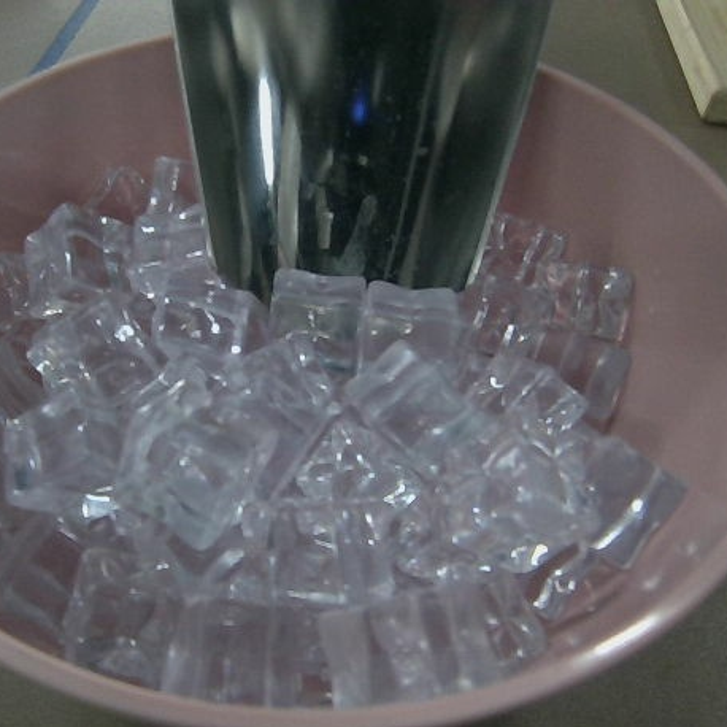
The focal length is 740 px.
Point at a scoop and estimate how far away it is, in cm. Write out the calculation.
Location: (354, 123)
Edge pixels: (194, 149), (511, 149)
Size in the image = 511 - 194 = 317 px
True size ~ 7.5 cm
Distance = focal length * true size / size in the image = 740 * 7.5 / 317 = 17.5 cm
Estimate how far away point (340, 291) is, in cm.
19.2
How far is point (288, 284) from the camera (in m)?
0.192
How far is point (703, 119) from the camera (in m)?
0.360
